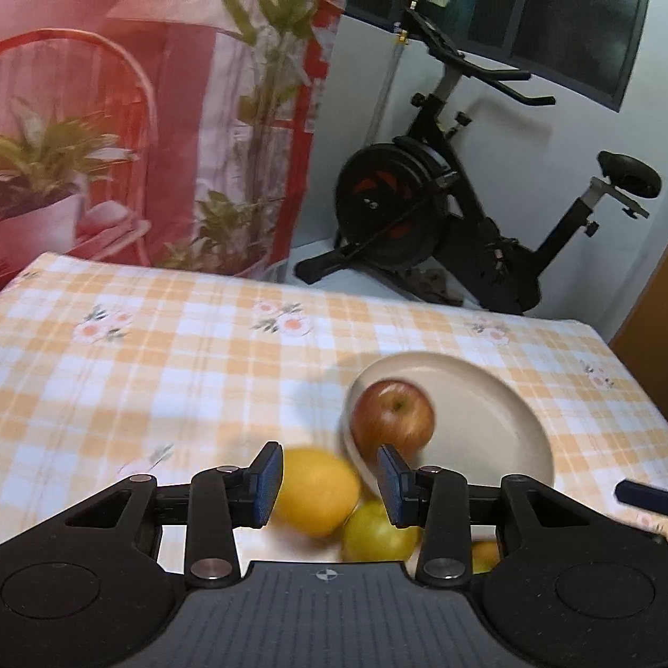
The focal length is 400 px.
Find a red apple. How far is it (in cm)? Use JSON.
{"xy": [394, 418], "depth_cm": 26.9}
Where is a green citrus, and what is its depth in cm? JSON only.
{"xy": [378, 532], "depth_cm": 21.7}
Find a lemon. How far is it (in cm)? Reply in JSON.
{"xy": [317, 493], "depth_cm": 22.5}
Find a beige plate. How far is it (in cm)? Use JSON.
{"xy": [489, 424], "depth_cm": 35.8}
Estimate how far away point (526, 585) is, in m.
0.051
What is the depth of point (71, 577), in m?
0.050
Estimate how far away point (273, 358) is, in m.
0.377
